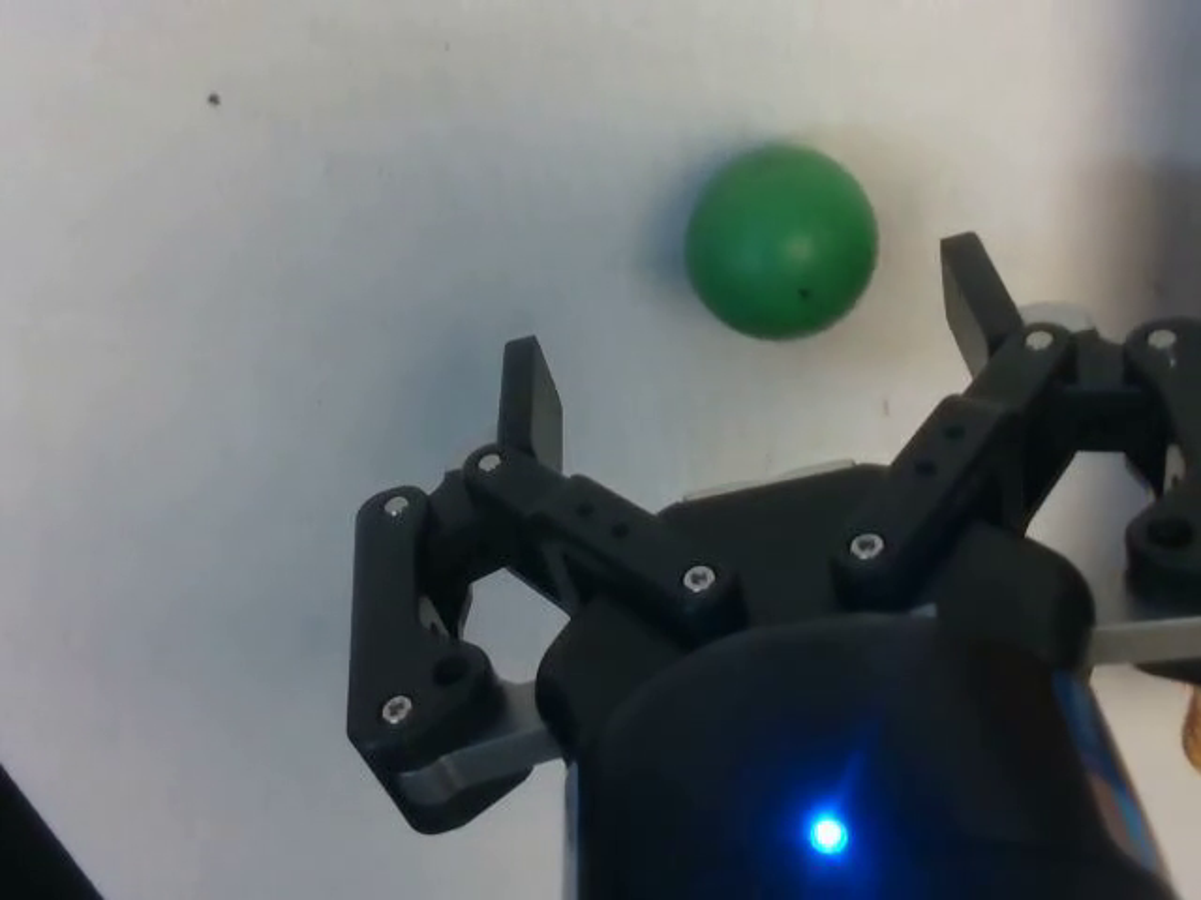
Depth estimate for the ball at [779, 240], please. Report lengths in m. Reply in plain English.
0.245 metres.
Edge to edge, how wide is the ball at [779, 240] in m? Reply in plain English.
Maybe 0.043 metres.
